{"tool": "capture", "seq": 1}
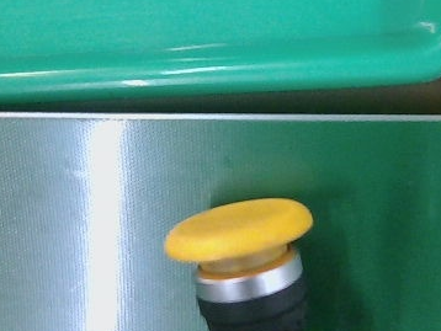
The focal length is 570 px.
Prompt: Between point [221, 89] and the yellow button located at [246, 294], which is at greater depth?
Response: Point [221, 89], I'd say.

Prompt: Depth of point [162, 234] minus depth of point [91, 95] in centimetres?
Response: Looks like -4.6 centimeters.

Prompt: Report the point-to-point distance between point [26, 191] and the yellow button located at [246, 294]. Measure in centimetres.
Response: About 8.0 centimeters apart.

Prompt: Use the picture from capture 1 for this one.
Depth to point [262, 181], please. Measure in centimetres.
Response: Estimated at 16.4 centimeters.

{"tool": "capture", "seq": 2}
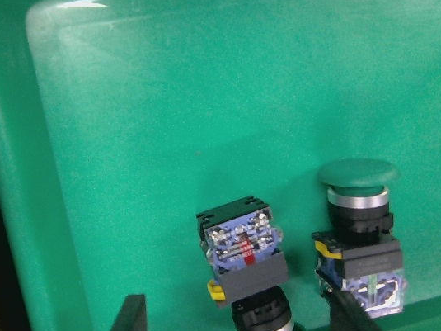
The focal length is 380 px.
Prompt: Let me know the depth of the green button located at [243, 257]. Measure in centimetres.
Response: Around 18.0 centimeters.

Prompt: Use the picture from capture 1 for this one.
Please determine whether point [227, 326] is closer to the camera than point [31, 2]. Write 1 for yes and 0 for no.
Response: 1

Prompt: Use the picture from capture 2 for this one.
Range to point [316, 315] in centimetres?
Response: About 22.7 centimeters.

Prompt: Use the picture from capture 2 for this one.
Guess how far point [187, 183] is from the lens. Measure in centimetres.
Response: The camera is 20.1 centimeters from point [187, 183].

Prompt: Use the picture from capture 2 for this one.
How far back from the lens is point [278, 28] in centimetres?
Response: I'd estimate 19.9 centimeters.

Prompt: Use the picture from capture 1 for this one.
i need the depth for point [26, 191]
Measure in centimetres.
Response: Its depth is about 17.9 centimeters.

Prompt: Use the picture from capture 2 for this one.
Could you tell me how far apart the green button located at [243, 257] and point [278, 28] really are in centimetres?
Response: It's about 11.6 centimeters.

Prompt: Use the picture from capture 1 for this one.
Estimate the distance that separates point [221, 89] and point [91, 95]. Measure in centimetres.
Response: approx 4.9 centimeters

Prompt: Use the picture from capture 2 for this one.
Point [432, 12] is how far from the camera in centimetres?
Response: Maybe 21.2 centimeters.

